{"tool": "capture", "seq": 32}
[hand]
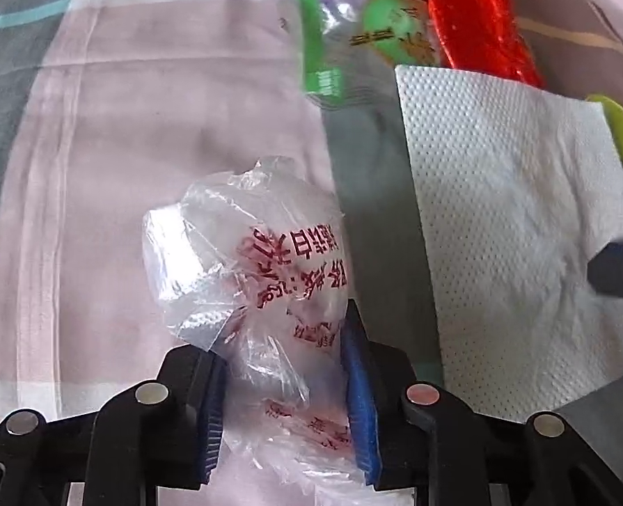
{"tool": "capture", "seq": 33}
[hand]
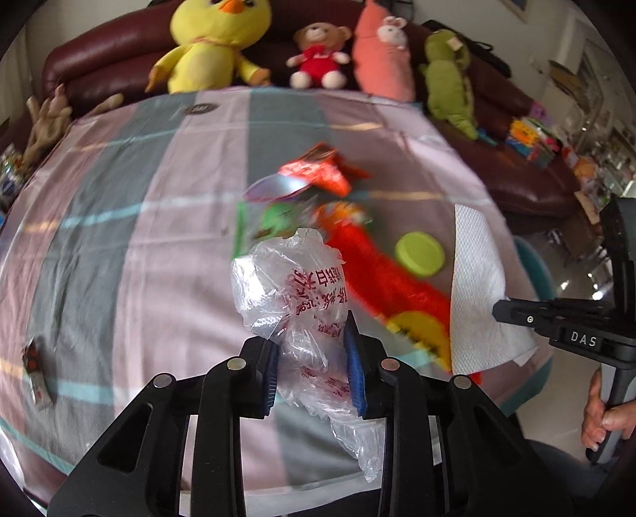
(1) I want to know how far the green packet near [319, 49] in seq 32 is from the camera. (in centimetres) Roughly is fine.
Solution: 16 cm
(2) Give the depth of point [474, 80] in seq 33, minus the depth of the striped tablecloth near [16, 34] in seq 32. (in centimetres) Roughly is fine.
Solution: 67 cm
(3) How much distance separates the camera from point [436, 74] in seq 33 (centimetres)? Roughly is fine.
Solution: 70 cm
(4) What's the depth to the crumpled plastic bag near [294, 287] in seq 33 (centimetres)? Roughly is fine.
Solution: 10 cm
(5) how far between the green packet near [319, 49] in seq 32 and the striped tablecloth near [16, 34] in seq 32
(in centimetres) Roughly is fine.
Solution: 17 cm
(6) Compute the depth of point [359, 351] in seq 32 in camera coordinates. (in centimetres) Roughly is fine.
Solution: 10 cm
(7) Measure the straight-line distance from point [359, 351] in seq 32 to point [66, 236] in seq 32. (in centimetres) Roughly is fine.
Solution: 11 cm
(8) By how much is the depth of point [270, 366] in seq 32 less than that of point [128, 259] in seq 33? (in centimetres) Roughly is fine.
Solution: 10 cm
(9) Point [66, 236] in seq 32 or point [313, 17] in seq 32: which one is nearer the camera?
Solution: Point [66, 236] in seq 32
